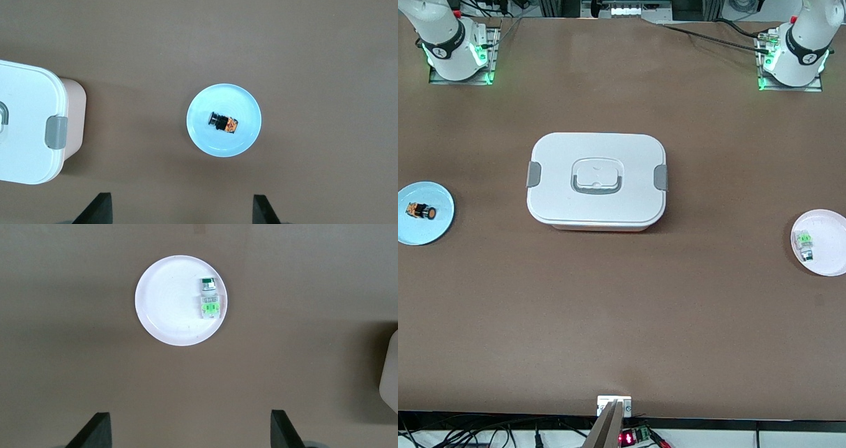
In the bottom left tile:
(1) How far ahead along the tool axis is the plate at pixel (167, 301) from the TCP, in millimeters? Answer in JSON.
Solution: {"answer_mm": 396}
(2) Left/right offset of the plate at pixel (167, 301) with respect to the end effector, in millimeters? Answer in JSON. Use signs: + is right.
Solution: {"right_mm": -77}
